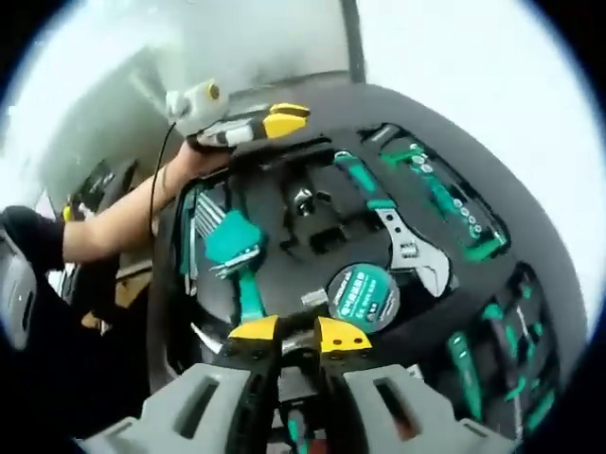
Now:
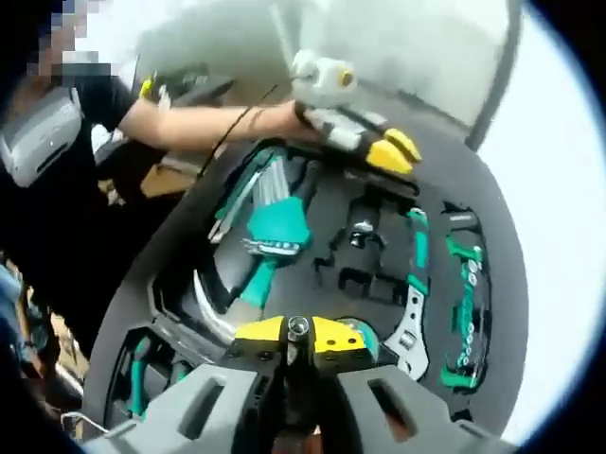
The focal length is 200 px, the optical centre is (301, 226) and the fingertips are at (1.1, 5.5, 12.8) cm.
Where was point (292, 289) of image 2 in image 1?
[278, 282]
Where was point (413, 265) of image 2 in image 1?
[365, 193]
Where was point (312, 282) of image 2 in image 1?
[292, 264]
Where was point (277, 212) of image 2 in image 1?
[224, 231]
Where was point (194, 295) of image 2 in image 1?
[205, 346]
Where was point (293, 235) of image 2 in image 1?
[247, 239]
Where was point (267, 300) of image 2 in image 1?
[264, 306]
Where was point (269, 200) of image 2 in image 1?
[212, 227]
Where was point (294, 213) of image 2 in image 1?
[237, 223]
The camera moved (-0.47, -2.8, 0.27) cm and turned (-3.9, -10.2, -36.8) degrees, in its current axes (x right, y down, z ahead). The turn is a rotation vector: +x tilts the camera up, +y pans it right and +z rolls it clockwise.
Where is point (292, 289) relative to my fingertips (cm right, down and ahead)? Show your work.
Match in image 1: (278, 282)
Lens distortion: small
Without the rotation = (278, 282) rotated by (3.9, 10.2, 36.8) degrees = (288, 254)
Disparity in y = 254 - 289 = -35 px
Pixels from centre = 254 - 226 = 28 px
Depth = (focal length * move down - pixels from centre * move ahead) / disparity = (200 * (-2.8) - 28 * 0.27) / (-35) = (-560 - 7.56) / (-35) = -567.56 / (-35) = 16.2 cm
Right of the camera: about -0.7 cm
Down from the camera: about 5.4 cm
From the fingertips = (right, down, depth) - fingertips = (-0.7, 5.4, 16.2) - (1.1, 5.5, 12.8) = (-1.8, -0.1, 3.4) cm
Between the fingers? no
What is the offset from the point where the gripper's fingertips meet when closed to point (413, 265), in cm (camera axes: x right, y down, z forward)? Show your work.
Match in image 1: (365, 193)
Lens distortion: too large to triangulate
Depth by eye: about 17.6 cm
Right of the camera: about 11.3 cm
Down from the camera: about 4.0 cm
From the fingertips = (right, down, depth) - fingertips = (11.3, 4.0, 17.6) - (1.1, 5.5, 12.8) = (10.2, -1.5, 4.8) cm
Between the fingers? no
